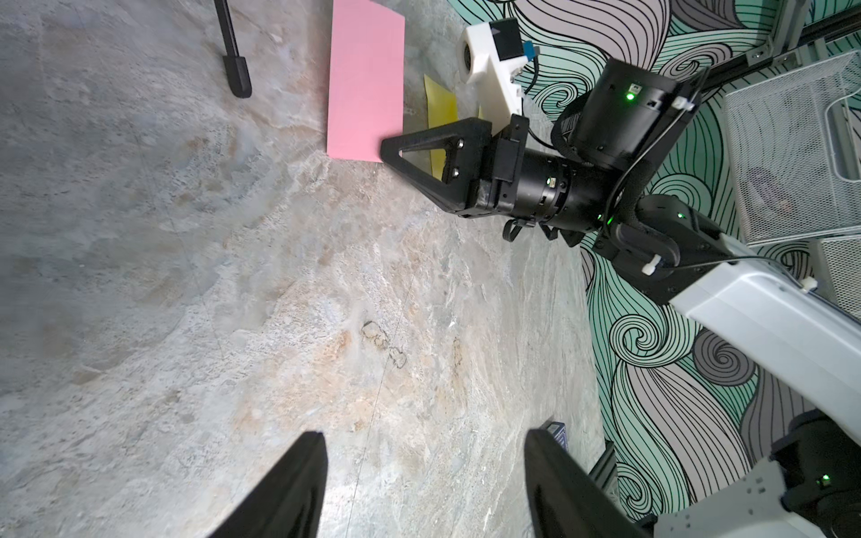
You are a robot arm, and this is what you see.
Input: What is the depth gap between the gripper fingertips and the pink paper at (366, 70), along the approach direction only in millimeters? Roughly is fine.
Output: 246 millimetres
Input: lateral/vertical alignment correction for the pink paper at (366, 70)
(in millimeters) Roughly is fine.
Output: 51 millimetres to the left; 118 millimetres up
